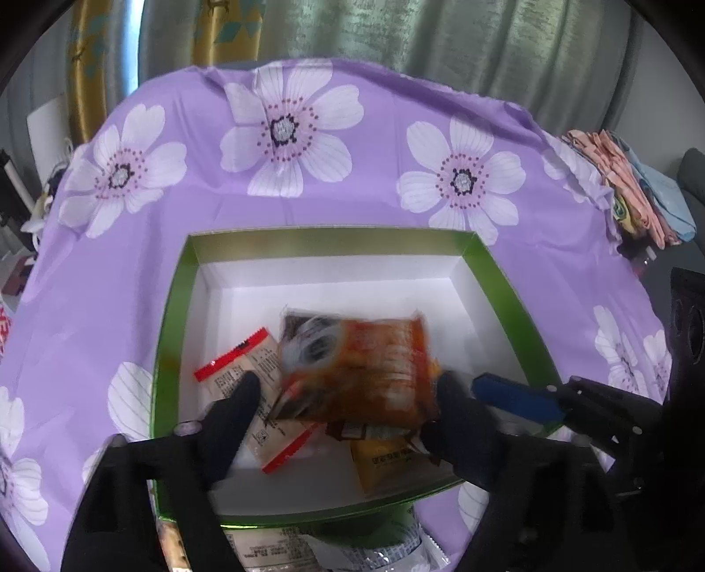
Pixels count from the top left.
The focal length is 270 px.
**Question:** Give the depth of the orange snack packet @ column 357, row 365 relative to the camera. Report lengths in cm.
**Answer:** 13.0 cm from the camera.

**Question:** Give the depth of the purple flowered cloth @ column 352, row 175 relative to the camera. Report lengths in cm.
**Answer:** 39.7 cm from the camera.

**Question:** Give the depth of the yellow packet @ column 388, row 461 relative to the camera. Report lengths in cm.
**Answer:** 15.2 cm from the camera.

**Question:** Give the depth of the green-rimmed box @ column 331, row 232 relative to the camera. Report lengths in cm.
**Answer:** 22.3 cm from the camera.

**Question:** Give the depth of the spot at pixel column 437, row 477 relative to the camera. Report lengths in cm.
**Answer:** 15.6 cm from the camera.

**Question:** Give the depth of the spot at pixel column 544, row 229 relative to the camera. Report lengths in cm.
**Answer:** 40.3 cm from the camera.

